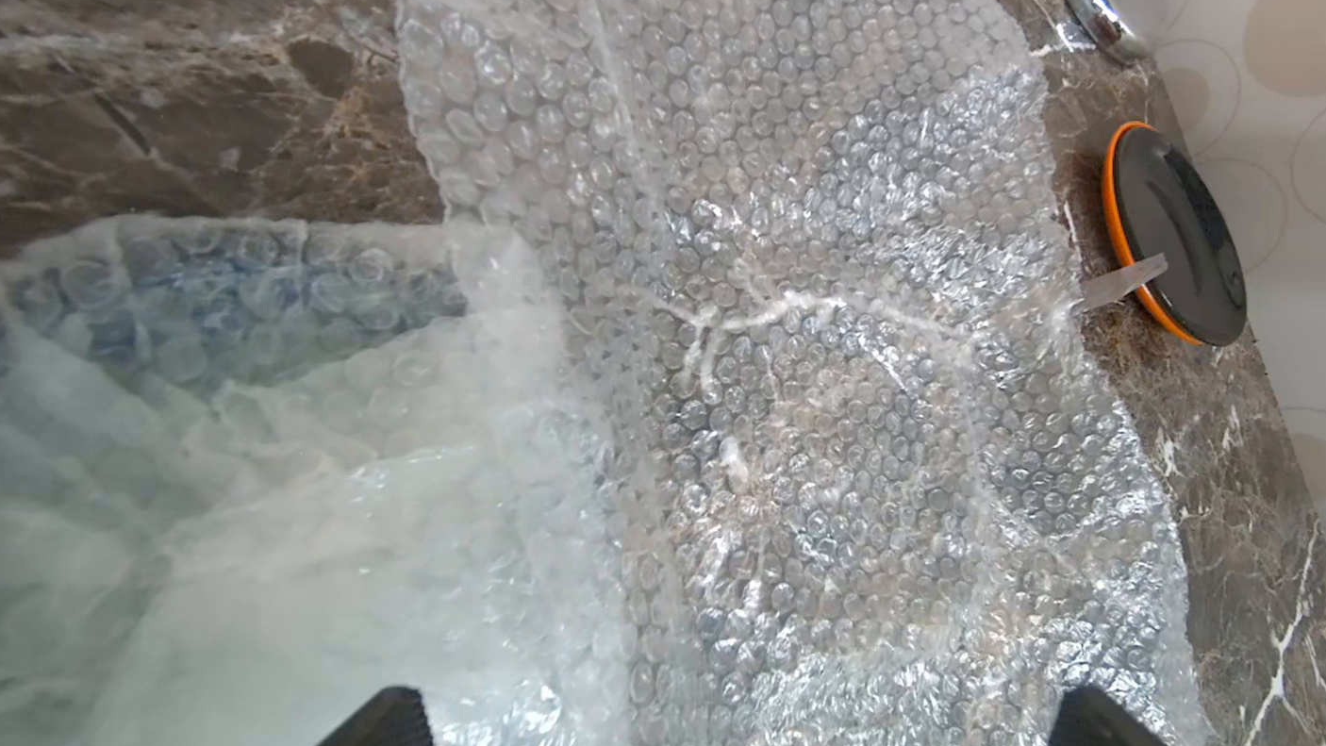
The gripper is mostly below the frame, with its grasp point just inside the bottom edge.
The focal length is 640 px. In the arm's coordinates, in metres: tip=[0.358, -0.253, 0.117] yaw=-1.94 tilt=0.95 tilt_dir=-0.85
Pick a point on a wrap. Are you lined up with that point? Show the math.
Wrap: at (771, 239)
Where the gripper would land if lowered vertically: (574, 676)
Offset right in the picture ≈ 0.078 m
Offset up in the picture ≈ 0.147 m
Picture right, in the arm's axes = (cos(yaw), sin(yaw)) = (cos(-1.94), sin(-1.94)) = (-0.361, -0.933)
Picture up, in the arm's axes = (-sin(yaw), cos(yaw)) = (0.933, -0.361)
Move = offset right × picture right + offset up × picture up = 0.078 × (-0.361, -0.933) + 0.147 × (0.933, -0.361) = (0.109, -0.126) m
Target = tip + move = (0.358, -0.253) + (0.109, -0.126) = (0.467, -0.379) m
Distance to move = √(0.109² + (-0.126)²) = 0.167 m
Lined up (within 0.02 m)? 0.167 ≥ 0.02, so no
